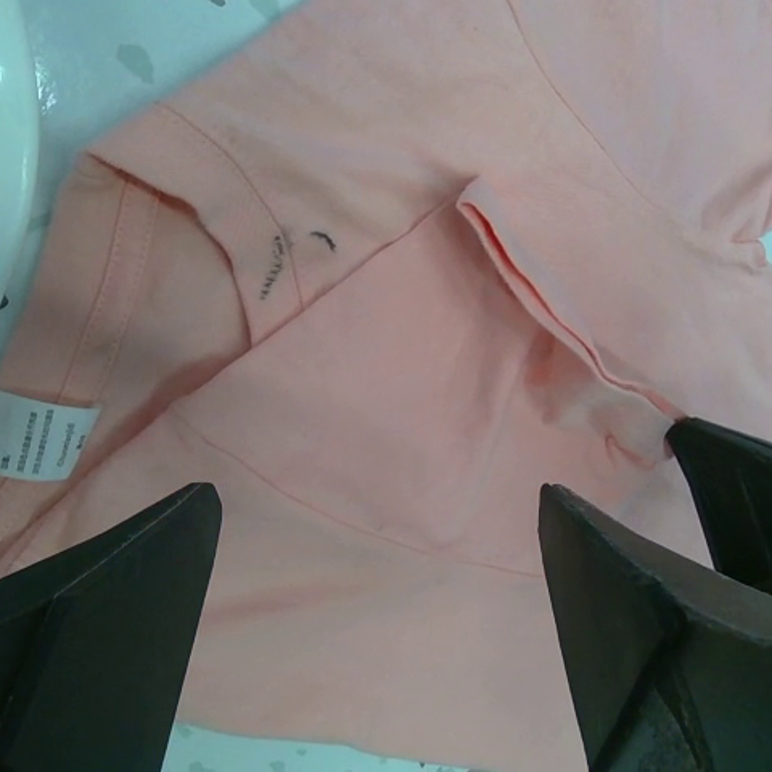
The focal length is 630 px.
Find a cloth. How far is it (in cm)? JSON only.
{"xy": [412, 272], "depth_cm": 24.2}
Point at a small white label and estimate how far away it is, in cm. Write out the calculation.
Pixel: (8, 435)
Endpoints: (15, 478), (30, 399)
Size in pixels = sqrt((30 - 15)**2 + (478 - 399)**2) = 80 px
Real size ~ 2.4 cm
Depth = focal length * real size / size in pixels = 630 * 2.4 / 80 = 18.9 cm
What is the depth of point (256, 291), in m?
0.215
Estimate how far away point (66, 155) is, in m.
0.178
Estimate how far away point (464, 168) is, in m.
0.242
